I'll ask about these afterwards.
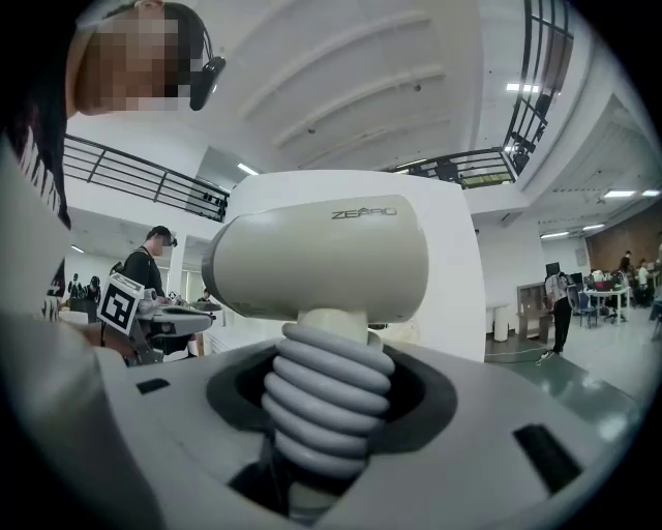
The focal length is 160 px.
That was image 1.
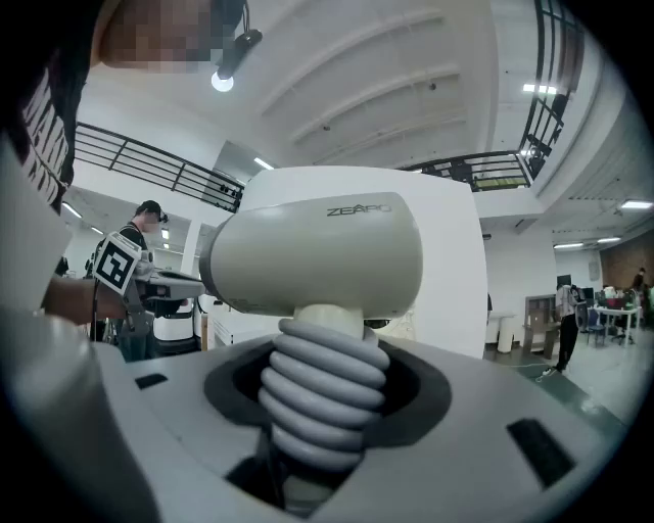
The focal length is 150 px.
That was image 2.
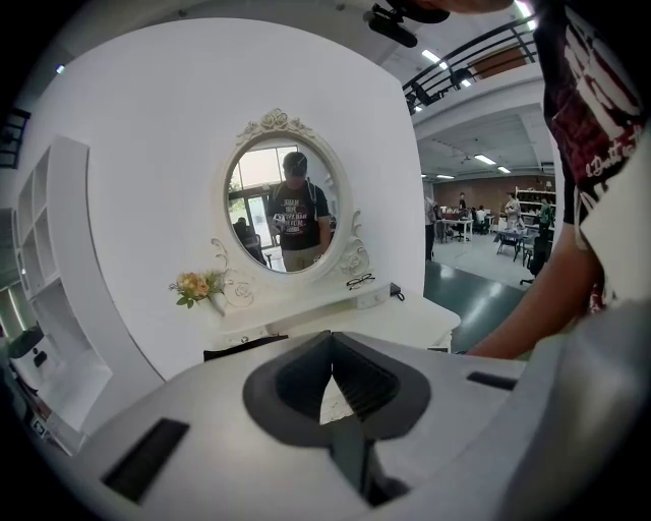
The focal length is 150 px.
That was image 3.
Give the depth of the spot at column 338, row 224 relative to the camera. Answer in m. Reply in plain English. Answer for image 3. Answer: Looking through the camera, the spot at column 338, row 224 is about 0.65 meters away.
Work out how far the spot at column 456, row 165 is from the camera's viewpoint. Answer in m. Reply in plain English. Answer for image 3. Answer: The distance between the lens and the spot at column 456, row 165 is 3.46 meters.
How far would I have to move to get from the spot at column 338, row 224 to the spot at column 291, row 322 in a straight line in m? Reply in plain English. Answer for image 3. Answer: Measured in 3D, the distance from the spot at column 338, row 224 to the spot at column 291, row 322 is 0.45 meters.
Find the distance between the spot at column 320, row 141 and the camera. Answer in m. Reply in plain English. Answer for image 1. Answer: Looking through the camera, the spot at column 320, row 141 is about 4.15 meters away.
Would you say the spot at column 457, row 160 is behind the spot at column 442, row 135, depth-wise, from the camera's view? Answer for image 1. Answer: No
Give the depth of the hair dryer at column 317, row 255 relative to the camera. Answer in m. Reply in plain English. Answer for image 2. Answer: From where the picture was taken, the hair dryer at column 317, row 255 is about 0.08 meters away.
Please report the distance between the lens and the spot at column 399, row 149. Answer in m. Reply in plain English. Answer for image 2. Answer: The depth of the spot at column 399, row 149 is 4.15 meters.
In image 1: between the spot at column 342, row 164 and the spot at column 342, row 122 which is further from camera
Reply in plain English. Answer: Between the spot at column 342, row 164 and the spot at column 342, row 122, the object deeper in the scene is the spot at column 342, row 164.
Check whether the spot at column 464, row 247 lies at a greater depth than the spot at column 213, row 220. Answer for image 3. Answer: Yes
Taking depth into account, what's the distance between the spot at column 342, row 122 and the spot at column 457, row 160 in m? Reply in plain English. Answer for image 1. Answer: Between the spot at column 342, row 122 and the spot at column 457, row 160, the distance is 3.17 meters.
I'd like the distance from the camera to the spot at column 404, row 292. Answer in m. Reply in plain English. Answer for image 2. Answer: The distance from the camera to the spot at column 404, row 292 is 0.08 meters.
